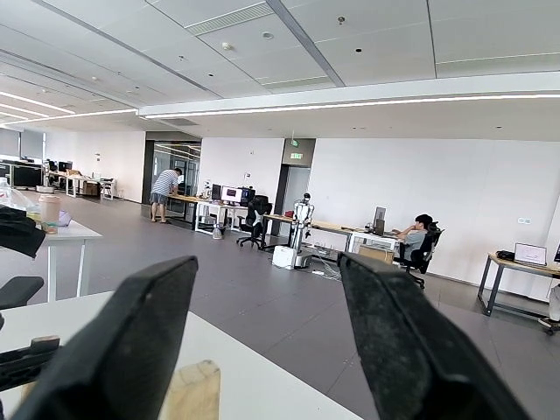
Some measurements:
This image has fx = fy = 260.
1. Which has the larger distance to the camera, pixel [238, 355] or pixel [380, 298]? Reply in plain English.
Pixel [238, 355] is deeper.
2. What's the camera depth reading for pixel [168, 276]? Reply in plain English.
0.079 meters.
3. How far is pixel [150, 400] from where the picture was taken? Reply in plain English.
I'd estimate 0.070 meters.
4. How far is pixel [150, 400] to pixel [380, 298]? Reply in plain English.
About 0.066 meters, straight-line.
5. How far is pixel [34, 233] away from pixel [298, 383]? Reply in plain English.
Around 1.113 meters.
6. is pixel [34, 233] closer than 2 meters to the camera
Yes.
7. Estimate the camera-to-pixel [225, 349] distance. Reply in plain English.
0.570 meters.
